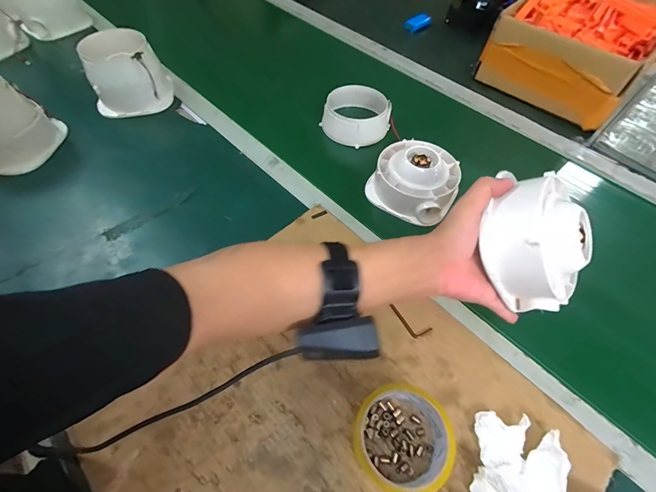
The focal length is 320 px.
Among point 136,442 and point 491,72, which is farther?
point 491,72

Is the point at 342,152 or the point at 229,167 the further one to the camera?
the point at 342,152

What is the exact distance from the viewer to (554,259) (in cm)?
29.8

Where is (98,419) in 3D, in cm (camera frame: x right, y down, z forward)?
(-23.8, 18.1, 33.5)

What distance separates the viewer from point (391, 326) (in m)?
0.40

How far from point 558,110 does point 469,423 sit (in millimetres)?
629

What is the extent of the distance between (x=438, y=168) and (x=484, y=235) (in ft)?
0.67

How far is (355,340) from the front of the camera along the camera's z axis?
0.908 ft

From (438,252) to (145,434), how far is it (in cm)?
34.8

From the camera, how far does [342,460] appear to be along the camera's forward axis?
323mm

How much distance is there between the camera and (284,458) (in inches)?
12.70

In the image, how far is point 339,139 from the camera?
0.61 meters

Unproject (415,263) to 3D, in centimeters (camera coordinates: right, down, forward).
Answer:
(8.5, 1.8, 31.4)

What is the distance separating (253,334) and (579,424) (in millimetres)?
361

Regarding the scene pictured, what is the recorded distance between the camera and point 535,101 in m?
0.66

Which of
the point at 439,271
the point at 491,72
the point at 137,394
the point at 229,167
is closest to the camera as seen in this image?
the point at 439,271

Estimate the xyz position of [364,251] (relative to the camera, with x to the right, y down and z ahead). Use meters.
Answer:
(0.035, 0.005, 0.310)

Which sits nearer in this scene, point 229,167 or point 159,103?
point 229,167

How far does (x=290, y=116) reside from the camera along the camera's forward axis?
176.1 cm

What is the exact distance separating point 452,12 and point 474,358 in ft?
3.04

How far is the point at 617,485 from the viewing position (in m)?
0.32

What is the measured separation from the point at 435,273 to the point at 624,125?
2.037ft

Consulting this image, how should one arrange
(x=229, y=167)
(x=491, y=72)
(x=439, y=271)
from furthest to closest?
(x=491, y=72)
(x=229, y=167)
(x=439, y=271)
